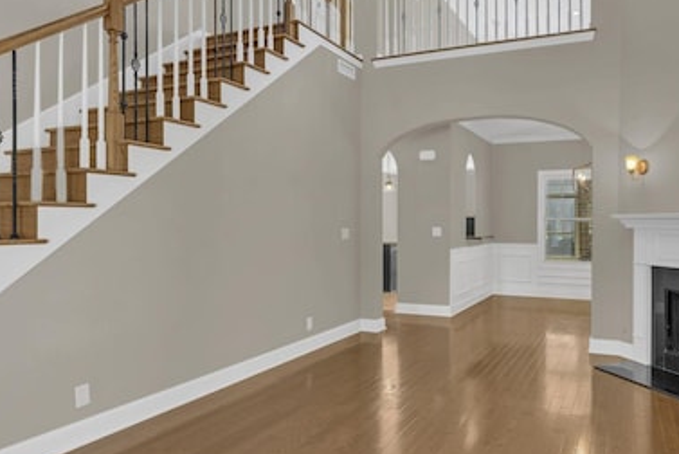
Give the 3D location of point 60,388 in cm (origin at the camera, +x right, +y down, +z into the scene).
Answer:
(-150, 89, 310)

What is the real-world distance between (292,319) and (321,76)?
2.43 m

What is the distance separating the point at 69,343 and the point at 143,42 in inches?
134

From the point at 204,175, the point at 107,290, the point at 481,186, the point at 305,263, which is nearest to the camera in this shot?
the point at 107,290

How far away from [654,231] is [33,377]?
4.52 m

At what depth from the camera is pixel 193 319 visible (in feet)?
12.8

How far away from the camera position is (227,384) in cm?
417

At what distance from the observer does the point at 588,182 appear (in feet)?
26.3

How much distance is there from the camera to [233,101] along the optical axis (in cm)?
421

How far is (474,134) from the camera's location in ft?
26.3

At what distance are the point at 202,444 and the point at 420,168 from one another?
4.96 meters

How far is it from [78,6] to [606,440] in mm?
5119

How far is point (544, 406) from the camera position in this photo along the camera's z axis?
3.40 m

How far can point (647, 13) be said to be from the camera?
423 centimetres

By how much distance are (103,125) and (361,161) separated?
3.09 metres

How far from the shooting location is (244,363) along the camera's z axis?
434 centimetres

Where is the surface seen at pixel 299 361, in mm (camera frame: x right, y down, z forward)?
(-329, 1235, 4836)

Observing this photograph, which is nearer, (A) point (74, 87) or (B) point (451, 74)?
(A) point (74, 87)

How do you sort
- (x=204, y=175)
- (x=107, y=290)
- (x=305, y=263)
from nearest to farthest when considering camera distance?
(x=107, y=290) → (x=204, y=175) → (x=305, y=263)

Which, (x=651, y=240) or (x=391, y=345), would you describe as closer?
(x=651, y=240)

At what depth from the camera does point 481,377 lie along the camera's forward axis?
13.5 feet

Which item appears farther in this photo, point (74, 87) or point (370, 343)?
point (370, 343)

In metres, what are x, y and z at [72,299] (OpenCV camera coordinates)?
(-1.45, 0.41, 3.13)
